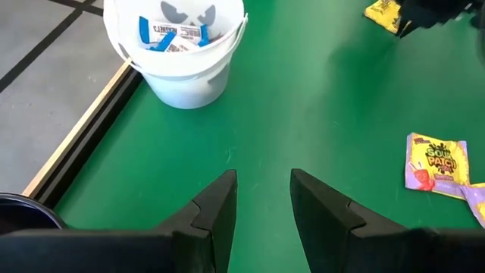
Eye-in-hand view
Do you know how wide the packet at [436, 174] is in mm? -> roughly 77 mm
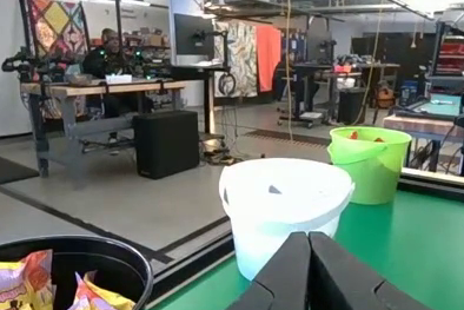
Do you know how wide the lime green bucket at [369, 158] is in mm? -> roughly 120 mm
